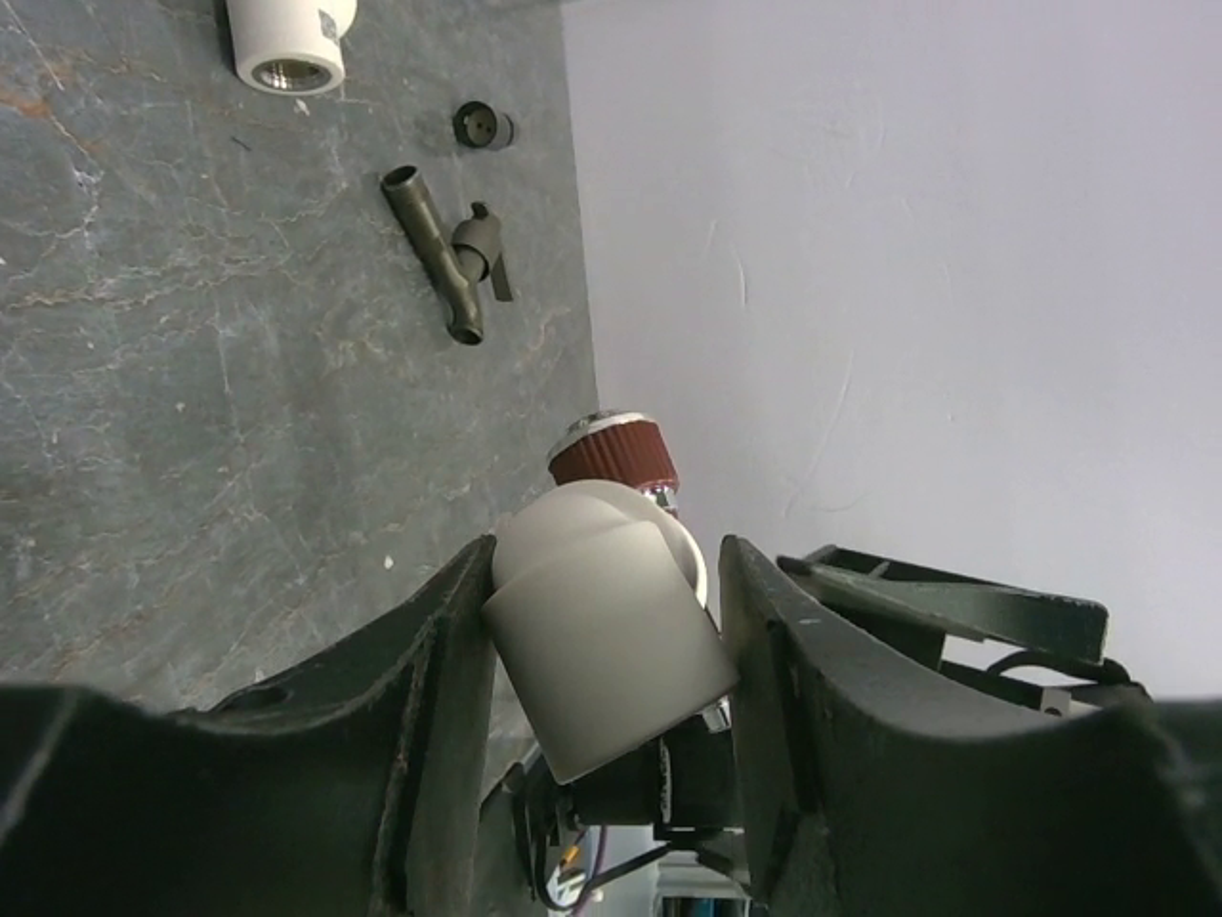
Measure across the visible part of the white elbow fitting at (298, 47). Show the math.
True span ≈ 3.6 cm
Opposite edges: (233, 47), (338, 47)
Span in the image = 338 − 233 = 105 px
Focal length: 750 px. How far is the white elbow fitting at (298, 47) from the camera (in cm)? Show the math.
Depth = focal length × true span ÷ span in the image = 750 × 3.6 ÷ 105 = 25.7 cm
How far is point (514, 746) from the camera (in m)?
0.480
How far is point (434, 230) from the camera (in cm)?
39.6
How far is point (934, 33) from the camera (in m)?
0.765
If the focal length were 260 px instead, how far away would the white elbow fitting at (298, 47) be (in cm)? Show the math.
Depth = focal length × true span ÷ span in the image = 260 × 3.6 ÷ 105 = 8.9 cm
